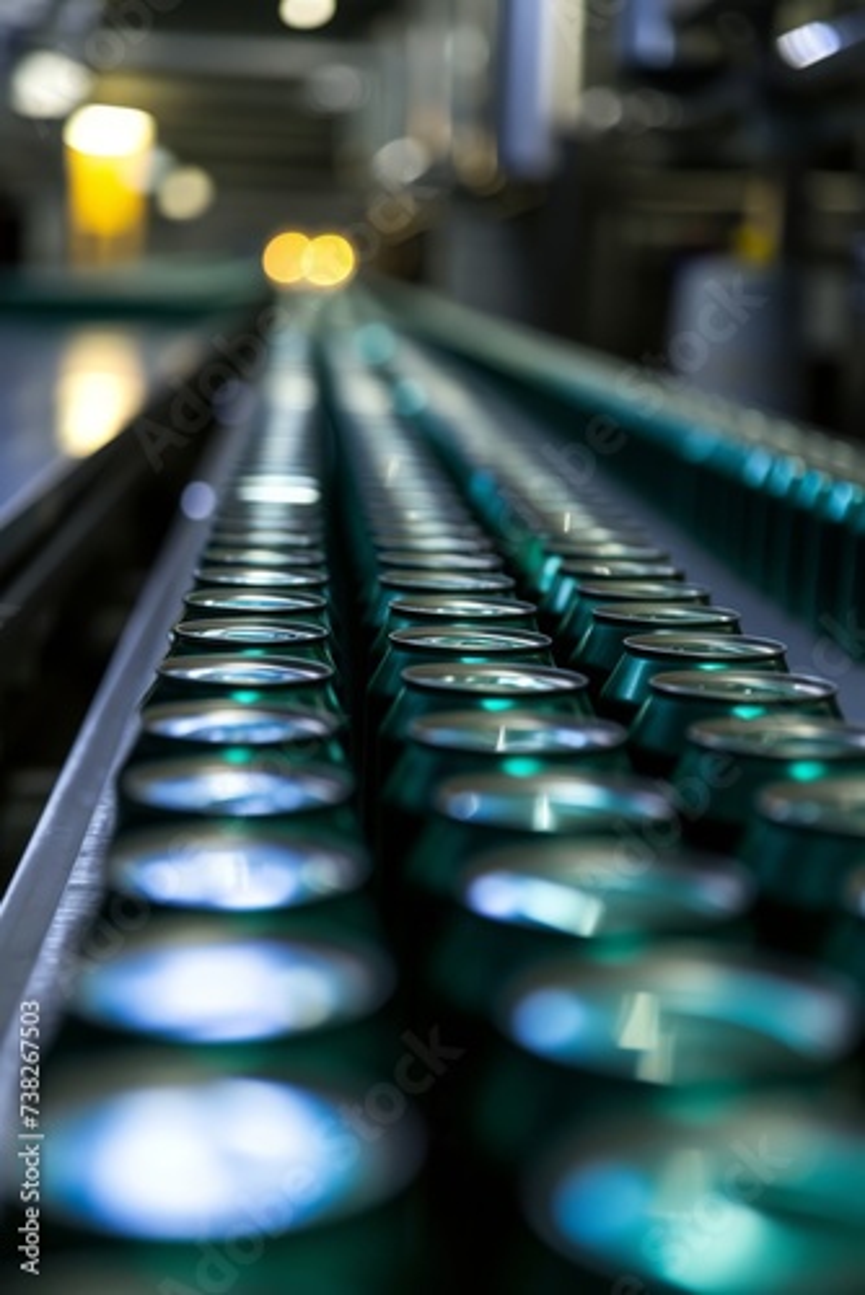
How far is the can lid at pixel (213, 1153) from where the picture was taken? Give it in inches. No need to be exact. around 20 in
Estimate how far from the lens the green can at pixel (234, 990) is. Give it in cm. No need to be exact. around 55 cm
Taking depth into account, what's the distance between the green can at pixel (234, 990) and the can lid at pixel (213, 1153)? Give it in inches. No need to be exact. around 2 in
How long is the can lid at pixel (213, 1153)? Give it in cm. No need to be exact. around 6 cm
